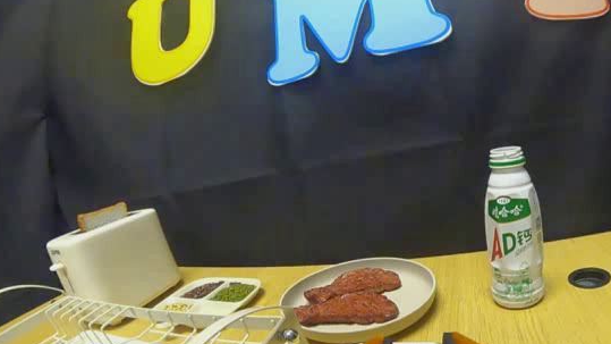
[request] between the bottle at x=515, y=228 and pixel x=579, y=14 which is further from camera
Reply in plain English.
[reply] Depth comparison of the bottle at x=515, y=228 and pixel x=579, y=14: the farther is pixel x=579, y=14.
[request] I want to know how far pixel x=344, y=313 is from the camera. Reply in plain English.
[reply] The range from the camera to pixel x=344, y=313 is 39.7 cm.
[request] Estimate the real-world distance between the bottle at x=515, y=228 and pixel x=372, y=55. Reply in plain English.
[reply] From the bottle at x=515, y=228 to pixel x=372, y=55 it is 40.0 cm.
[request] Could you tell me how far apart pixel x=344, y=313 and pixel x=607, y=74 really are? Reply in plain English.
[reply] In the real scene, pixel x=344, y=313 and pixel x=607, y=74 are separated by 57.0 cm, point to point.
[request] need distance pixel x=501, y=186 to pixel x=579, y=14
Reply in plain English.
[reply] The direct distance between pixel x=501, y=186 and pixel x=579, y=14 works out to 41.5 cm.
